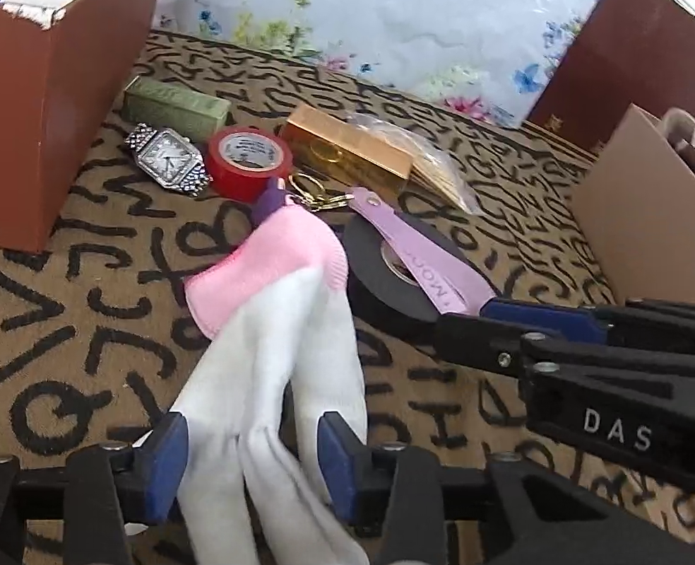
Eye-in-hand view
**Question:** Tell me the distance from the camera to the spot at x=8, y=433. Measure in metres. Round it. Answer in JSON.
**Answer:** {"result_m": 0.14}

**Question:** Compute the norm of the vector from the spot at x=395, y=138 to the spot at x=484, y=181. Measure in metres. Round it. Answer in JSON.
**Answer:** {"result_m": 0.11}

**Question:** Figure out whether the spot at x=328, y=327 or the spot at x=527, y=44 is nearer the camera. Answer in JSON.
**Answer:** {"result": "spot at x=328, y=327"}

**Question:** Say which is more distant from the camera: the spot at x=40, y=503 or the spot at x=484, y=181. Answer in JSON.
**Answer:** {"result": "spot at x=484, y=181"}

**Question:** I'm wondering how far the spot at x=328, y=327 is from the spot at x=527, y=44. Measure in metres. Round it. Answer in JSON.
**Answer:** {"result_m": 0.45}

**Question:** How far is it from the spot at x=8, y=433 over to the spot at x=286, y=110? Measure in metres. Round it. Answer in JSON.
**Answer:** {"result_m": 0.29}

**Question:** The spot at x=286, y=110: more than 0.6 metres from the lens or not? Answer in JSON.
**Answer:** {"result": false}

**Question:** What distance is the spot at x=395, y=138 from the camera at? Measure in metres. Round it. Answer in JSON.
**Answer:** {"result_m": 0.34}

